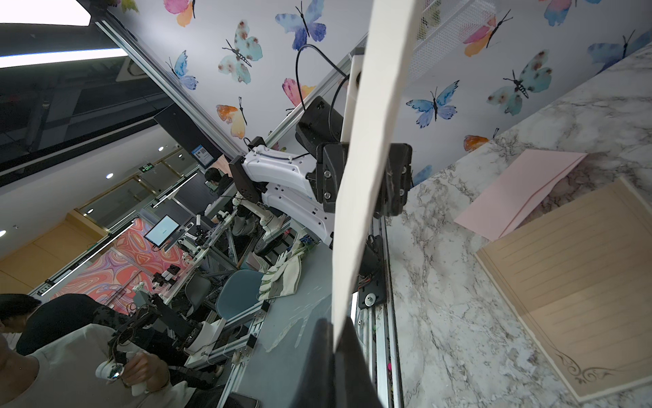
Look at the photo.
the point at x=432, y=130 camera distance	28 in
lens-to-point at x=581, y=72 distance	23 in
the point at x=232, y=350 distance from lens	30 in
